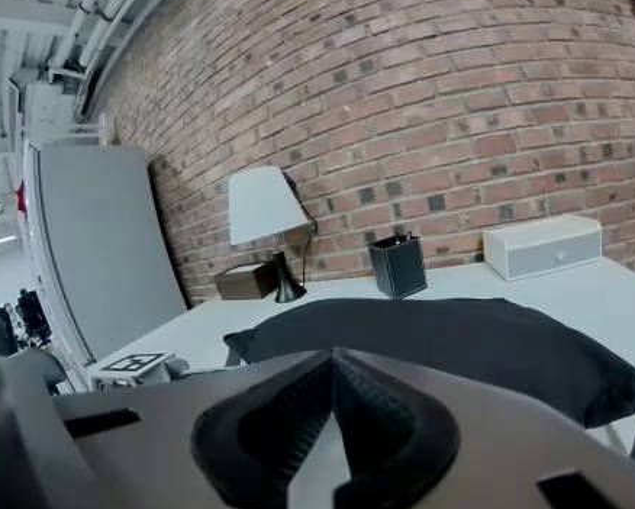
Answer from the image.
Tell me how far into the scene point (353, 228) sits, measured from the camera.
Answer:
Approx. 62.4 centimetres.
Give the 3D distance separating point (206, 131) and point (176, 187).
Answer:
Approx. 32.6 centimetres.
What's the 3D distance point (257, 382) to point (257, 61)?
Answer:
Approx. 88.6 centimetres.
